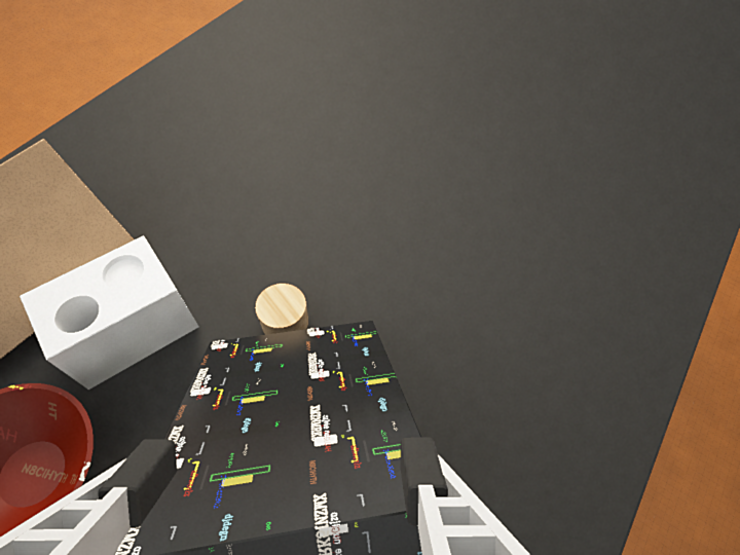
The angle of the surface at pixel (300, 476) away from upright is 46 degrees.
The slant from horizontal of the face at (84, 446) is 49 degrees.
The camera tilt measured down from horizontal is 59 degrees.
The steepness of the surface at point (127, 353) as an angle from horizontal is 90 degrees.
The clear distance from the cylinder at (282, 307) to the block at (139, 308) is 0.04 metres.
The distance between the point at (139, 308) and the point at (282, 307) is 0.08 metres.
